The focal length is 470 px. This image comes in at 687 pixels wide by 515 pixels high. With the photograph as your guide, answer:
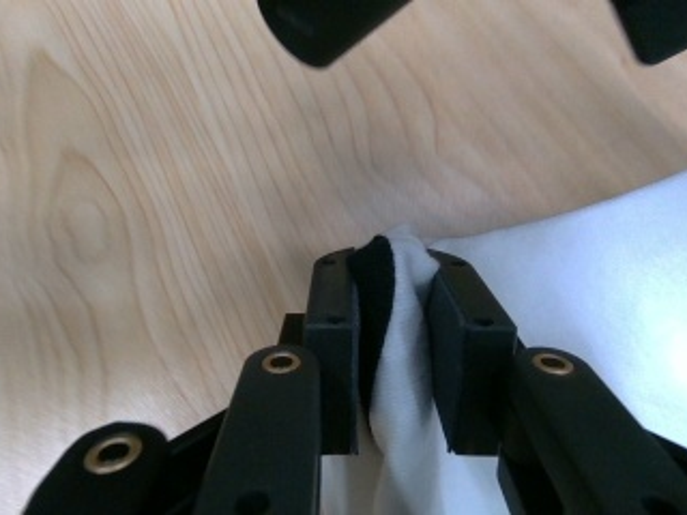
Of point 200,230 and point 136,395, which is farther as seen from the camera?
point 200,230

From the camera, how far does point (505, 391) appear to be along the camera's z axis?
0.07 meters

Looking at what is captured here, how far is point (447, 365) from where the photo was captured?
3.19 inches

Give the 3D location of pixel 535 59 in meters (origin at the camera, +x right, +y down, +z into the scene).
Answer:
(0.084, -0.087, 0.203)

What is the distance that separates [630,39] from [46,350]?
15.3 centimetres

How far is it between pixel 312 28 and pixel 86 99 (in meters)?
0.12

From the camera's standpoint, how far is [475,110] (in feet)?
0.60

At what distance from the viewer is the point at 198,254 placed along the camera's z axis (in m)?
0.14

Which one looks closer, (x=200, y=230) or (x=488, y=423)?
(x=488, y=423)

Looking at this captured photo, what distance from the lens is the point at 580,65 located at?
0.20 meters

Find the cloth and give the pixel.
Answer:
(645, 312)

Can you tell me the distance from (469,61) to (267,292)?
0.14 metres

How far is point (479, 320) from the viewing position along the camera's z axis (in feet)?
0.25

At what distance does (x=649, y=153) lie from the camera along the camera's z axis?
178mm

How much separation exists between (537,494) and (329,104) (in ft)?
0.50

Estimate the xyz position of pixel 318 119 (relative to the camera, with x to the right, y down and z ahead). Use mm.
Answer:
(-9, -52, 174)

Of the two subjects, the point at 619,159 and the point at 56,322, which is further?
the point at 619,159

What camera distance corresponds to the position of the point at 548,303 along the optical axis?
132mm
